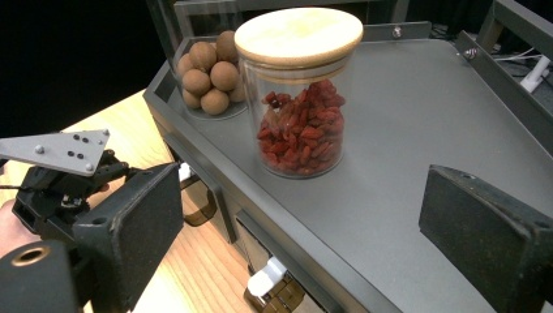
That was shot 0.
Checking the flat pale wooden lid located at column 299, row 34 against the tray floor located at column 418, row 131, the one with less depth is the flat pale wooden lid.
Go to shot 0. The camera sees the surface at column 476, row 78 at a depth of 10.0in.
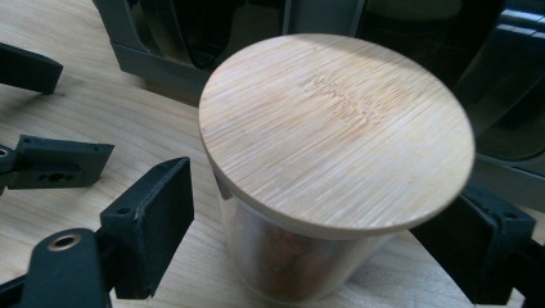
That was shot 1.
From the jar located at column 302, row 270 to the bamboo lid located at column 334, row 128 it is 1.6in.
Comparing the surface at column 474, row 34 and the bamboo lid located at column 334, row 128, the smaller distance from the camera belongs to the bamboo lid located at column 334, row 128.
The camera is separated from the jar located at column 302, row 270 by 3.1in.
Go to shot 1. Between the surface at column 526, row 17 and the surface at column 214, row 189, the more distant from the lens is the surface at column 214, row 189.
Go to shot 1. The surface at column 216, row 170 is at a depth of 2.4in.
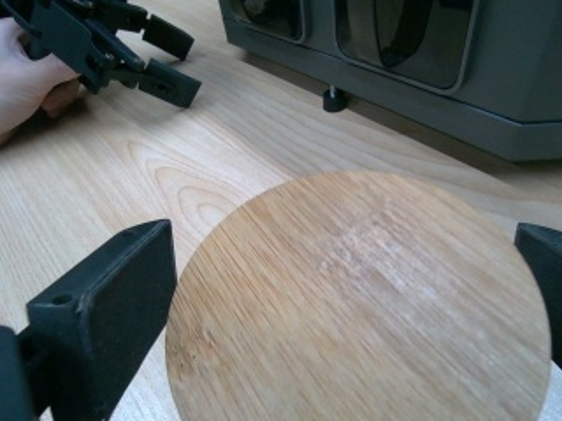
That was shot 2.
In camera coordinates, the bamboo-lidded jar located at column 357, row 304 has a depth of 2.7in.
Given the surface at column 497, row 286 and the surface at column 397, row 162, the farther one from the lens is the surface at column 397, row 162.
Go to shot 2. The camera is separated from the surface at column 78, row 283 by 2.6in.
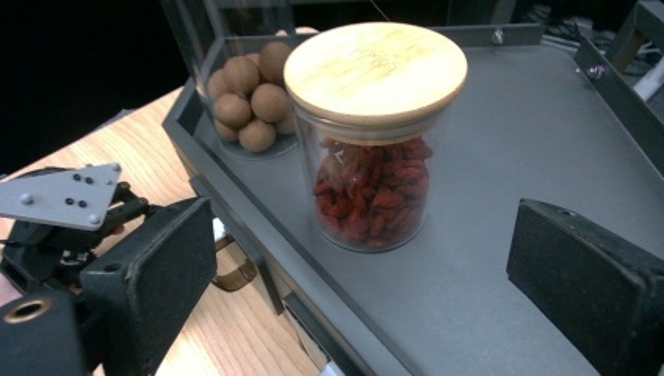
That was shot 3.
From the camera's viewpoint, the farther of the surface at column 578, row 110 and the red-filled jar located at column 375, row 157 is the surface at column 578, row 110.
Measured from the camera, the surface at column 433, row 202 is 7.4in away.
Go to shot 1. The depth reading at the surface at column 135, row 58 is 6.7in.
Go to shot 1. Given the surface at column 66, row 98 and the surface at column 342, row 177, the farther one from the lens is the surface at column 66, row 98.
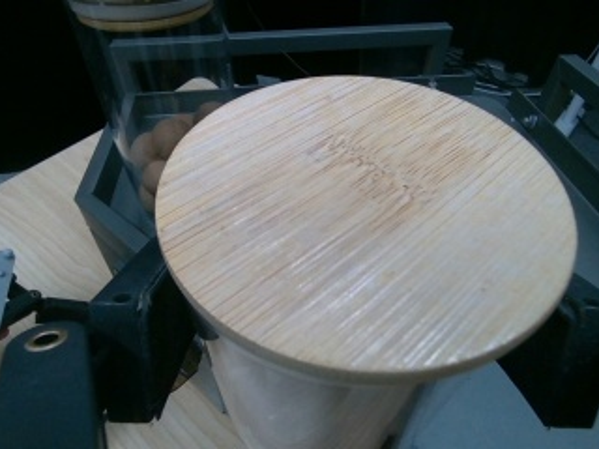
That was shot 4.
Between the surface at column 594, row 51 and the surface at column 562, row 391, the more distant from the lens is the surface at column 594, row 51.
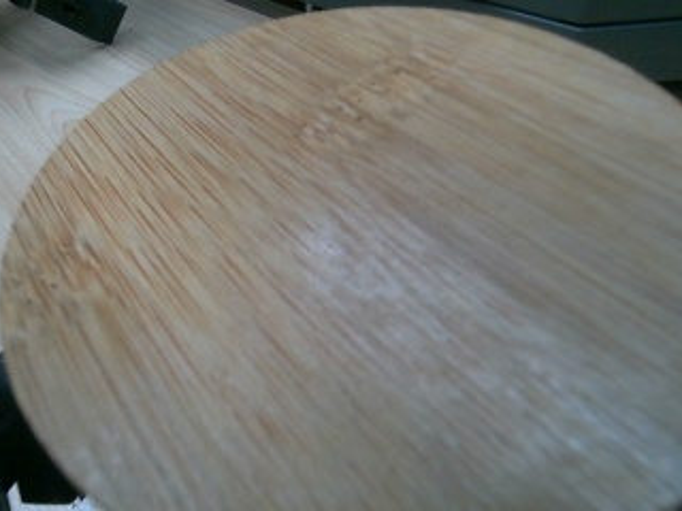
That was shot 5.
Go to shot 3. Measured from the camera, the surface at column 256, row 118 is 8.3in away.
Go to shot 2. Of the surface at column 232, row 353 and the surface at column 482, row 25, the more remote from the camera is the surface at column 482, row 25.
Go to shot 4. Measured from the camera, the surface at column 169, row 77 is 6.7in away.
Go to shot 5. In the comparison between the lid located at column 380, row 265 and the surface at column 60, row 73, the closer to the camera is the lid located at column 380, row 265.
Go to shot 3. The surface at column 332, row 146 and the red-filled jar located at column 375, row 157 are 0.6in apart.
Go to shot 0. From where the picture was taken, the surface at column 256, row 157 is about 8.1in away.
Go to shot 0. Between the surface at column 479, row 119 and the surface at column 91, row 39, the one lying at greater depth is the surface at column 91, row 39.
